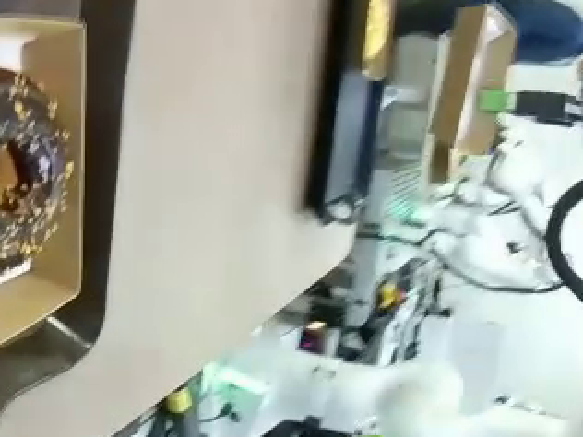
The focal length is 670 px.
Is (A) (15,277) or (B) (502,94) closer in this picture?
(A) (15,277)

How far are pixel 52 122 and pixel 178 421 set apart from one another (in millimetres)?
698

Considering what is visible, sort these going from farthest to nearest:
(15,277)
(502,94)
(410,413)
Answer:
(410,413), (502,94), (15,277)

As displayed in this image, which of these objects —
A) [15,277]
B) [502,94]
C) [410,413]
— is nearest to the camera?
[15,277]

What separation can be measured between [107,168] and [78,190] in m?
0.045

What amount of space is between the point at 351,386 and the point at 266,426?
0.522 feet

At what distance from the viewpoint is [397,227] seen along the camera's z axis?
2.732 m

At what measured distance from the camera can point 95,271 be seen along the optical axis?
0.382m

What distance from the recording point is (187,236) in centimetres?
54.6

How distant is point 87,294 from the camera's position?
383mm

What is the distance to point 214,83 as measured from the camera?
53.8cm

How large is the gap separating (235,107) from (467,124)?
0.795 ft

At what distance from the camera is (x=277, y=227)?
2.520 ft

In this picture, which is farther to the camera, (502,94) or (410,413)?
(410,413)

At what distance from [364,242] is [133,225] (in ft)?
6.913

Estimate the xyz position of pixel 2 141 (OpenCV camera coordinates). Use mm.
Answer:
(-121, -34, 262)

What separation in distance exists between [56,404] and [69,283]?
0.376 ft

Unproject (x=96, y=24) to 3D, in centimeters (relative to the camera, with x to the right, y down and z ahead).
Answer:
(-10.7, -11.0, 35.4)

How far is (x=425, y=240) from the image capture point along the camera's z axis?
9.842ft

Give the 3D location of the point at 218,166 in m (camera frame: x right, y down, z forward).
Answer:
(-0.063, -0.045, 0.580)

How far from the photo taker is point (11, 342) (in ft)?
1.124

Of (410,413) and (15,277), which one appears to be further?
(410,413)

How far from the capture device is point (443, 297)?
3403 millimetres
